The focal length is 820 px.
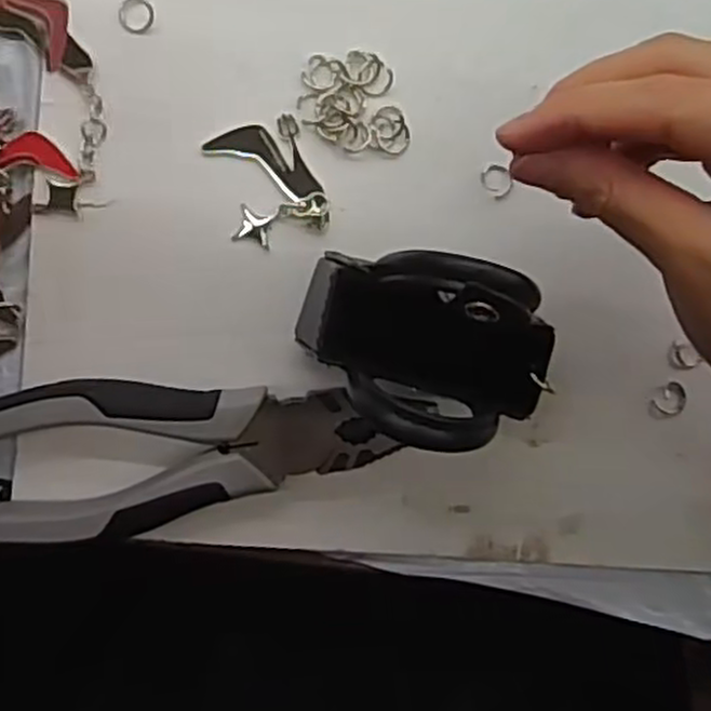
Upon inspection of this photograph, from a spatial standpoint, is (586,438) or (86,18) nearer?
(86,18)

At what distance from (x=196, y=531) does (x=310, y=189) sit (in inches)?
5.16

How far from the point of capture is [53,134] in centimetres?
28.1

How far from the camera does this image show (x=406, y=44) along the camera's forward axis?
29.2 centimetres

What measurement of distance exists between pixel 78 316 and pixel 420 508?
145mm

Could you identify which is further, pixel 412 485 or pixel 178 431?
pixel 412 485

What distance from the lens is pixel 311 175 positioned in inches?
11.50

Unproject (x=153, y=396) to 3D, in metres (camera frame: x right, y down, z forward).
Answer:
(-0.070, 0.014, 0.285)

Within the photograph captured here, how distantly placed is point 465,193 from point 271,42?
0.09 m

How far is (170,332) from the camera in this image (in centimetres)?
29.6

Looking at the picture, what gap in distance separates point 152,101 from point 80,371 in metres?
0.10

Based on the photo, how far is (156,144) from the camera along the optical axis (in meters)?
0.29

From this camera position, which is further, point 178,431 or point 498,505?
point 498,505

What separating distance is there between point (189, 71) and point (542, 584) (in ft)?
0.75

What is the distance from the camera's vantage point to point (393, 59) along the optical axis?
0.29m

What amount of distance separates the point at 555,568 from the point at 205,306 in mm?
164

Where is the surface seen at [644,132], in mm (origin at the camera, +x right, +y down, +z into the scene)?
(72, -56, 202)

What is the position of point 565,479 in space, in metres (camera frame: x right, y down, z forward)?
(0.079, 0.046, 0.315)

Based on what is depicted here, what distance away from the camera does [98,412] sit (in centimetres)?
28.0

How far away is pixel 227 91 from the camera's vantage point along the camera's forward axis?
0.29 meters

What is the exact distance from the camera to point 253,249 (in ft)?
0.97
